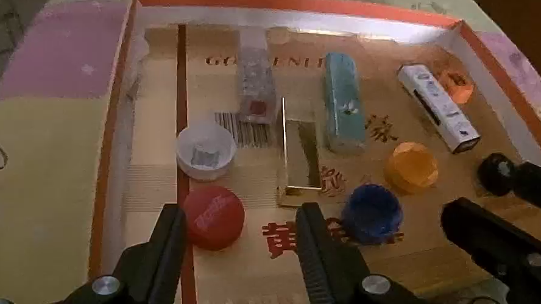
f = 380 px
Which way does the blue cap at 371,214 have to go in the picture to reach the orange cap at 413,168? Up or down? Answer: up
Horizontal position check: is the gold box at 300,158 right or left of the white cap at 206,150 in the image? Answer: right
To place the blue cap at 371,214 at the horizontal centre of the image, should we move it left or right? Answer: left
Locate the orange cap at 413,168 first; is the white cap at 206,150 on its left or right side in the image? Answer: left
